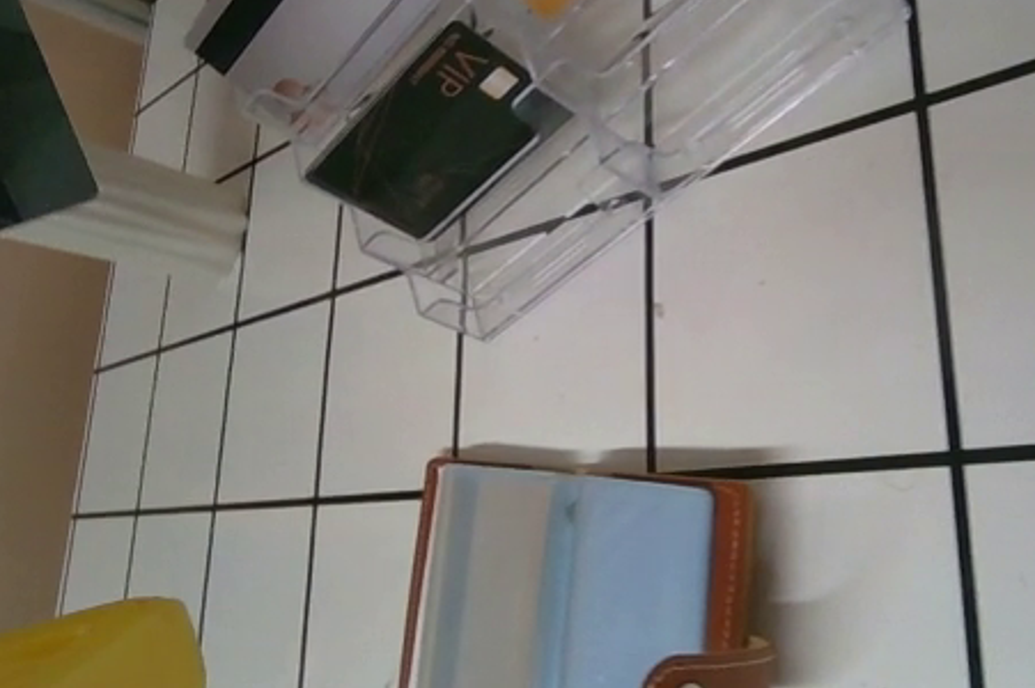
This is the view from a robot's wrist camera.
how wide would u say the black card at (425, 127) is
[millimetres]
About 49 millimetres across.
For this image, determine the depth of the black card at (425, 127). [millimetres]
The camera is 311 millimetres from the black card at (425, 127).
